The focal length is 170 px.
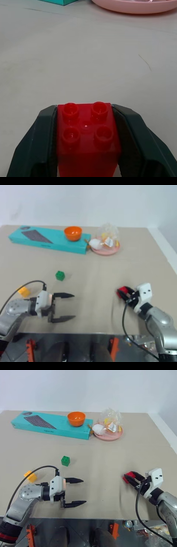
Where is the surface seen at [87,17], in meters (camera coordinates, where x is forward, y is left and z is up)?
(0.280, 0.002, 0.115)

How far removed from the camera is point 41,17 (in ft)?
0.940

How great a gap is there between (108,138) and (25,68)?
12.8cm

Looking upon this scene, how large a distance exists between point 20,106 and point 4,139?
0.104 feet

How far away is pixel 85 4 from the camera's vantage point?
333 mm

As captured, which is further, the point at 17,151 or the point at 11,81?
the point at 11,81

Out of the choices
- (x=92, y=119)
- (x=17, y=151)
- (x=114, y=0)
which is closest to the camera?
(x=17, y=151)

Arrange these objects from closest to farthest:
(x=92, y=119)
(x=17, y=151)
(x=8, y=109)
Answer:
(x=17, y=151), (x=92, y=119), (x=8, y=109)

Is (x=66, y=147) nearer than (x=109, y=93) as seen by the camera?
Yes

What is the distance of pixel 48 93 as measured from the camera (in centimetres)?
14.7

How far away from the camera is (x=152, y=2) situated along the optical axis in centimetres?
28.0

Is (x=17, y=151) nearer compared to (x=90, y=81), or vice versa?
(x=17, y=151)

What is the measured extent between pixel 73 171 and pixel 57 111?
1.17 inches

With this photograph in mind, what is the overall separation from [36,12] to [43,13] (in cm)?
1.6

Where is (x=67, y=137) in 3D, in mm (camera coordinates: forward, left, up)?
(74, 9, -22)

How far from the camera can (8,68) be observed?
0.170m

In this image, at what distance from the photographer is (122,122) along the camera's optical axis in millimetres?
76

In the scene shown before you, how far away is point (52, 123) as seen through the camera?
72mm

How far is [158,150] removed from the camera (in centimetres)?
6.4

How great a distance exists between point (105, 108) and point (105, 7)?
0.872 feet

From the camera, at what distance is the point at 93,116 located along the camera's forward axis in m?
0.083

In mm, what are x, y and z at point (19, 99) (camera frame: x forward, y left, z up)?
(139, 59, -9)
